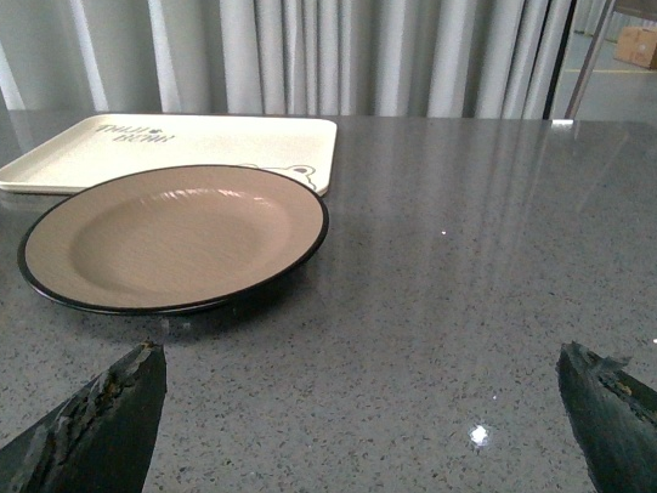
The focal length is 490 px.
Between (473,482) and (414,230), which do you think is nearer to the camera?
(473,482)

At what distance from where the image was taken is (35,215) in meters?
0.48

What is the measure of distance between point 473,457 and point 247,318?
172 mm

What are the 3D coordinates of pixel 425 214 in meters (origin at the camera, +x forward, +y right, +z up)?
(0.493, 0.098, 0.033)

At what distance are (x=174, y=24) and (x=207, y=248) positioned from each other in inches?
19.90

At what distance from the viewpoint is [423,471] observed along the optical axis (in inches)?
9.56

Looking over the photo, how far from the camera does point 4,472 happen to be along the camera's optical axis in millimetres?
62

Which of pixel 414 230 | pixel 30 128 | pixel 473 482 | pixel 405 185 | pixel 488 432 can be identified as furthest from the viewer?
pixel 30 128

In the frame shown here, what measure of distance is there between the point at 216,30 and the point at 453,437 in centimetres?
71.2

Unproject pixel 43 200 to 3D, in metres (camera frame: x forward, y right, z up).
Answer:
(0.506, -0.306, 0.049)

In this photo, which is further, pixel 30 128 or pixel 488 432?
pixel 30 128

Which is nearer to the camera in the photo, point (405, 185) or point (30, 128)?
point (405, 185)

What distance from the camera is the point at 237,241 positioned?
0.39 meters

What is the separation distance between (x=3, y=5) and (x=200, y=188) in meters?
0.57

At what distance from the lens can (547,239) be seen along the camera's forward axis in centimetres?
44.8

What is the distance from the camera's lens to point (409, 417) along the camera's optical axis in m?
0.27

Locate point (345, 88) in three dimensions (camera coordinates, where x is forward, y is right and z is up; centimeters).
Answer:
(76.8, 2.7, 25.2)

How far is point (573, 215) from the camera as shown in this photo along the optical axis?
493mm

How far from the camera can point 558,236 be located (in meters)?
0.46

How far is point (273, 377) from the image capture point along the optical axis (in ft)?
0.97

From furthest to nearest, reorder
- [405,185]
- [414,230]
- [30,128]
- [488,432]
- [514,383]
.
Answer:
[30,128], [405,185], [414,230], [514,383], [488,432]

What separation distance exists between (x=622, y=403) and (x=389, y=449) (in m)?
0.19

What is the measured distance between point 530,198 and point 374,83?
1.210 ft
